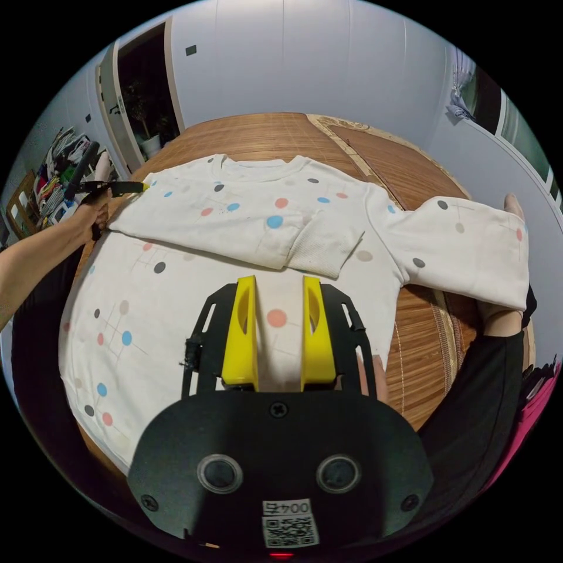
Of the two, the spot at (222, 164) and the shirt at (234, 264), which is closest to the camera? shirt at (234, 264)
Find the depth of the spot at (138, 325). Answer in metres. 0.155
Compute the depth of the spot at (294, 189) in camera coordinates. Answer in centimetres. 27.1
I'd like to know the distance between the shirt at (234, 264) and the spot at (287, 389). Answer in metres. 0.151
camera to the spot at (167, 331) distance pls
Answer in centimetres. 15.6
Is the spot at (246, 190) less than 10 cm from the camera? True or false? false
